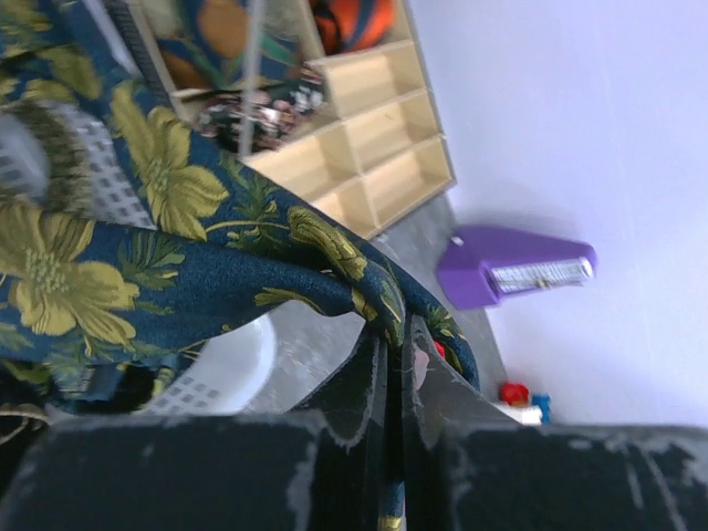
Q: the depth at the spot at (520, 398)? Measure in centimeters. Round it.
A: 79 centimeters from the camera.
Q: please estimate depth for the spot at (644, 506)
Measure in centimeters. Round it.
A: 3 centimeters or so.
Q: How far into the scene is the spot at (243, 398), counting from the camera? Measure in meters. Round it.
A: About 0.32 meters.
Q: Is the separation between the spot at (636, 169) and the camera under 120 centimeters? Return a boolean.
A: true
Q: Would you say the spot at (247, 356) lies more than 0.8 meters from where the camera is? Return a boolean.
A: false
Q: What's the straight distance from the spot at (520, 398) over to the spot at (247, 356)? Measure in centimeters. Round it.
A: Estimated: 60 centimeters.
